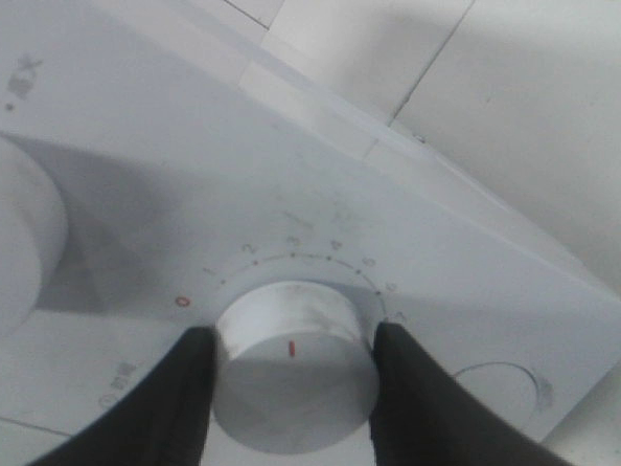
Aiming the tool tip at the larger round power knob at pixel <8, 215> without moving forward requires forty-five millimetres to the left and forty-four millimetres up.
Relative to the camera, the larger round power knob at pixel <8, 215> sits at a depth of eighty-five millimetres.
